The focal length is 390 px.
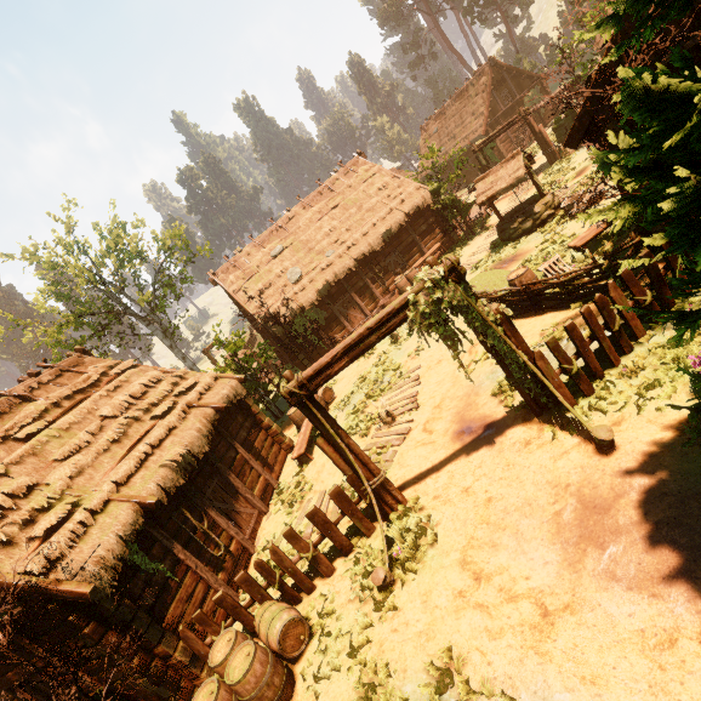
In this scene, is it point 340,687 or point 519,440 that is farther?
point 519,440

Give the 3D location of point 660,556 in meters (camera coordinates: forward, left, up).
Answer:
(4.75, -3.73, -2.48)

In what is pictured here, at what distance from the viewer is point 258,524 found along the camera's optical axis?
38.0 ft

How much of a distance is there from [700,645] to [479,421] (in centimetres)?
515

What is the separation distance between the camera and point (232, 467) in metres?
11.8

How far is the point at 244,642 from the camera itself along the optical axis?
641cm

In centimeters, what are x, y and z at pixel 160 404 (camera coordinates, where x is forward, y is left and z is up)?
(1202, 600, -171)

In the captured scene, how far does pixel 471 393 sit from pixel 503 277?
4645 millimetres

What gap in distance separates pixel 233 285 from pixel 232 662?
19.1m

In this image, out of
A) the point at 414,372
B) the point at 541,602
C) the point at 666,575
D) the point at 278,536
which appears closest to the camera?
the point at 666,575

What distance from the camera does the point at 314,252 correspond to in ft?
73.0

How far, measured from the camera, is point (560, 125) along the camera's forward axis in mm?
22377

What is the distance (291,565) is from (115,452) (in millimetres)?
5626

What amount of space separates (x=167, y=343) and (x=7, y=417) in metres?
18.1

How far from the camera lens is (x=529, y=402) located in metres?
7.61

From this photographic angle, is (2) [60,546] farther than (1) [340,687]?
Yes

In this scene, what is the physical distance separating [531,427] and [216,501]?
8440mm

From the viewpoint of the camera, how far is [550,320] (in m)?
10.1

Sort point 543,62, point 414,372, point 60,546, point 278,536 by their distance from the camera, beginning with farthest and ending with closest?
point 543,62 → point 414,372 → point 278,536 → point 60,546

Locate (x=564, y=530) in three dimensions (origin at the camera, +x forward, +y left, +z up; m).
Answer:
(5.73, -3.13, -2.64)

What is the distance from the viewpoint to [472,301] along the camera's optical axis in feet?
22.8

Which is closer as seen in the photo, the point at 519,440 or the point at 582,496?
the point at 582,496

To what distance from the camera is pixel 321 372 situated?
7.12 meters
